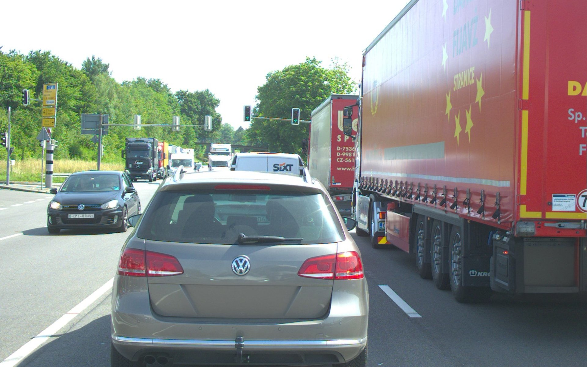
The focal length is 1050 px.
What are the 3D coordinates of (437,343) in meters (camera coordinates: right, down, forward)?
(1.27, 1.41, 9.12)

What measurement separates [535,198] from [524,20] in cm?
150

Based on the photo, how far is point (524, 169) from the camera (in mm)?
8840

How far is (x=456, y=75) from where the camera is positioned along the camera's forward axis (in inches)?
479

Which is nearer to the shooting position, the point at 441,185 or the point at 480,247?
the point at 480,247

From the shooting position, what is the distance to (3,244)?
20.4m

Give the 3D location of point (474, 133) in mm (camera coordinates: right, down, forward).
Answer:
(1915, -483, 10968)

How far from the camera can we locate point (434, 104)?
536 inches

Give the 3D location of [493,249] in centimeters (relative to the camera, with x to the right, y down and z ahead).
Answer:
(216, 73, 1118)

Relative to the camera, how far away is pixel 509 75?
9.46 m

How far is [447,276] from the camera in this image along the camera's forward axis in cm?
1305

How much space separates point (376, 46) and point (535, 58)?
12545 mm

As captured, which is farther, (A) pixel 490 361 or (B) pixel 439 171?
(B) pixel 439 171

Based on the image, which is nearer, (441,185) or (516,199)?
(516,199)

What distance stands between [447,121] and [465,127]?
44.6 inches

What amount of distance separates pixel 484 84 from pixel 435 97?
3082 millimetres

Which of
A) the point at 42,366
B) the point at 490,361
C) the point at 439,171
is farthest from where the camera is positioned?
the point at 439,171

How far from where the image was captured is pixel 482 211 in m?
10.6

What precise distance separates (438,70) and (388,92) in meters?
5.48

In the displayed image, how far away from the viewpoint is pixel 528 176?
8728 mm

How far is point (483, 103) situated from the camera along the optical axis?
10.6 meters

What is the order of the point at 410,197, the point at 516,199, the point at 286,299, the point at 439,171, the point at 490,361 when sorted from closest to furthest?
the point at 286,299, the point at 490,361, the point at 516,199, the point at 439,171, the point at 410,197

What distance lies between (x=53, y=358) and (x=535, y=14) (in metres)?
4.81
